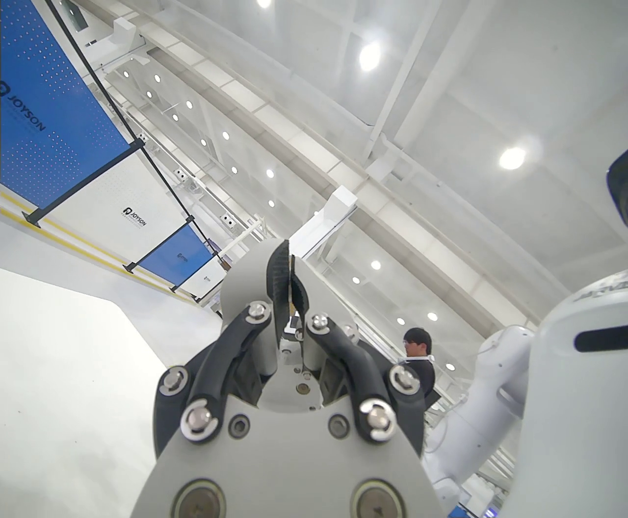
more distant: pixel column 381, row 379 or pixel column 416, row 219 = pixel column 416, row 219
pixel column 443, row 257 distance from lens = 4.64 m
range to pixel column 460, row 285 = 4.54 m
deeper object, pixel column 456, row 188 vs pixel column 207, row 204 = pixel column 207, row 204
range pixel column 443, row 257 to pixel column 418, row 143 = 2.24 m
pixel column 418, row 143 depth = 3.99 m
